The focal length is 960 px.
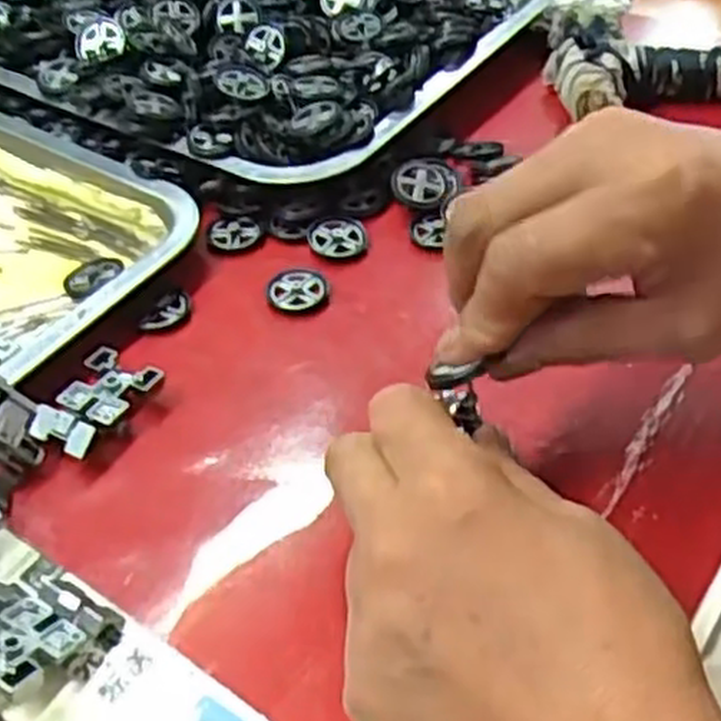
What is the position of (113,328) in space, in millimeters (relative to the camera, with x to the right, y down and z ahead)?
(-103, -13, 404)

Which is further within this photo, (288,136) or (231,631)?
(288,136)

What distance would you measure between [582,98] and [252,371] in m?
0.225

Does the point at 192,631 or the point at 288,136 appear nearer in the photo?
the point at 192,631

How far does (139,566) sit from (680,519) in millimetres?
187

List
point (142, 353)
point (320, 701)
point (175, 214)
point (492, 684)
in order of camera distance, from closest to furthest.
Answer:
point (492, 684) < point (320, 701) < point (142, 353) < point (175, 214)

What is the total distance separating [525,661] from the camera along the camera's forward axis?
9.70 inches

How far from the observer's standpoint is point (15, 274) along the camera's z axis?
44.3 centimetres

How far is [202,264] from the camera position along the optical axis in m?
0.438

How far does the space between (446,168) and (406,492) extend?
23.9 centimetres

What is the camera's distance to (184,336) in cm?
41.0

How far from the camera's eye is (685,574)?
1.036ft

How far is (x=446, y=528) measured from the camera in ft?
0.845

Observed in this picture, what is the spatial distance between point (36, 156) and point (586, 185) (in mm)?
316

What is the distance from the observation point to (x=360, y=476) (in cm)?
29.1

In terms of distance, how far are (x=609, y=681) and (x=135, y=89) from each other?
370 mm

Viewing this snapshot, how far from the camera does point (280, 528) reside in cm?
34.1

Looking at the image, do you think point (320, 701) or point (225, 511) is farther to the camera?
point (225, 511)

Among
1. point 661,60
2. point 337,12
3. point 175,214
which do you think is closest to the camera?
point 175,214

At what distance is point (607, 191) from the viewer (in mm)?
271

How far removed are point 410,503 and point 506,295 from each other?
2.67 inches

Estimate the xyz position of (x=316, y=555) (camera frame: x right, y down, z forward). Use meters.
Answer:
(-0.015, 0.066, 0.328)

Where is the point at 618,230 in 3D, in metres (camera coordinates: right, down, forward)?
(0.073, -0.037, 0.267)
